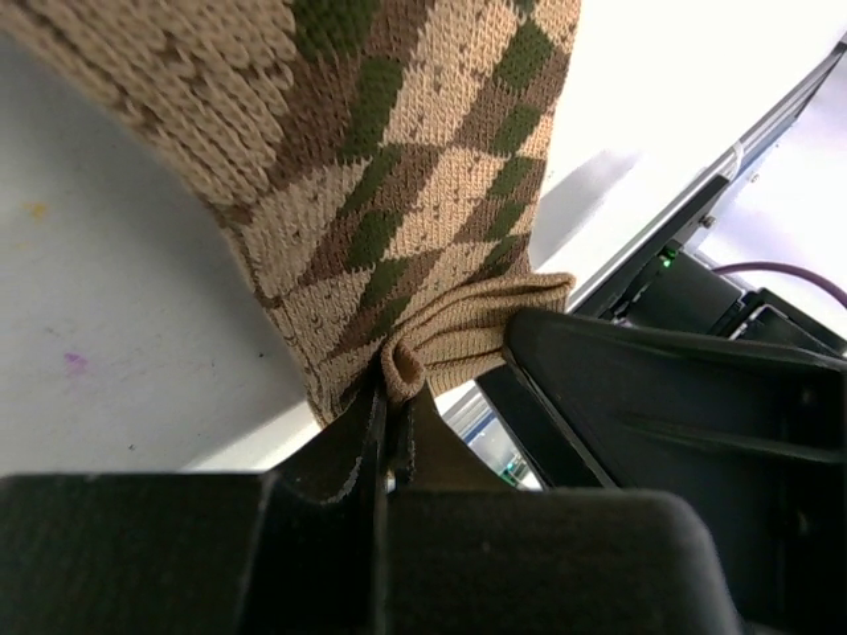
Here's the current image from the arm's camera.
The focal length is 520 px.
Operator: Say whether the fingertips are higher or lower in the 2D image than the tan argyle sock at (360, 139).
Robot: lower
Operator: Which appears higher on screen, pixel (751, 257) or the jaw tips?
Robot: pixel (751, 257)
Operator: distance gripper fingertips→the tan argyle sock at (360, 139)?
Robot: approx. 9 cm
